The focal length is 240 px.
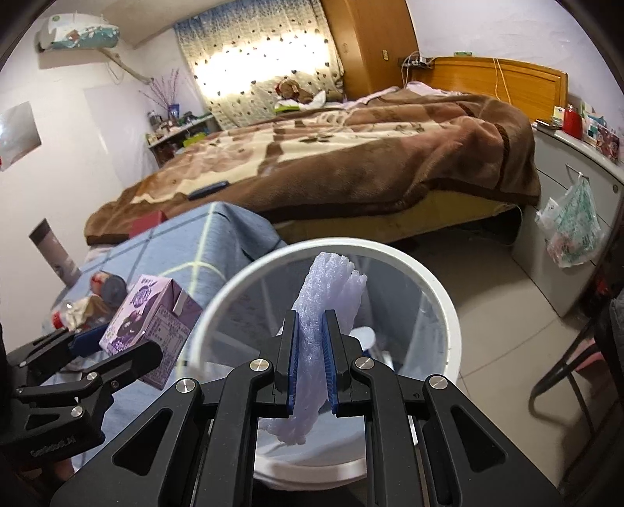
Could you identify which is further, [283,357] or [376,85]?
[376,85]

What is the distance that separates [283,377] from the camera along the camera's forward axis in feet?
0.239

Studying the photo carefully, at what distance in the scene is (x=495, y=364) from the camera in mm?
485

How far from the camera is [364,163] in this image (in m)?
0.566

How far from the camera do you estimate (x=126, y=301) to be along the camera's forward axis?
138 mm

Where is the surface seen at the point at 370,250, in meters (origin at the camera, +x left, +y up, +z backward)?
(-0.068, 0.009, -0.247)

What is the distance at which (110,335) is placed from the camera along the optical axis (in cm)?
11.9

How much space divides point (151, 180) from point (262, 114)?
1.838 m

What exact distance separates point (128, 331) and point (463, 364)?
2.442 feet

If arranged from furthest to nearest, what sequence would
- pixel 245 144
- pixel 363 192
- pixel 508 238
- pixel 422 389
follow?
pixel 245 144 > pixel 508 238 > pixel 363 192 > pixel 422 389

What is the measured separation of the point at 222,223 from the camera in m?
0.410

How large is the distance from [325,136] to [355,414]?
92.0 centimetres

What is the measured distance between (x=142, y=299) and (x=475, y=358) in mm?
765

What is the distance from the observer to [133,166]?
1.644 metres

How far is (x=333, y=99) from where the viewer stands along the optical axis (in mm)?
2016

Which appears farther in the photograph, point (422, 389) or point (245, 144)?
point (245, 144)

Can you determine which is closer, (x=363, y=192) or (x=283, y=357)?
(x=283, y=357)

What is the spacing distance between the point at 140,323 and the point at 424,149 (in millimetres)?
697

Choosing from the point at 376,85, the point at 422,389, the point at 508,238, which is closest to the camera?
the point at 422,389

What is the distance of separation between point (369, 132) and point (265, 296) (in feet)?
2.550

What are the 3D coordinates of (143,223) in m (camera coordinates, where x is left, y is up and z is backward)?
(0.417, 0.091, -0.515)

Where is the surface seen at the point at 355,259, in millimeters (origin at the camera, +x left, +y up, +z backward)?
(-55, 0, -264)

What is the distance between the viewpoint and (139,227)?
51.0cm
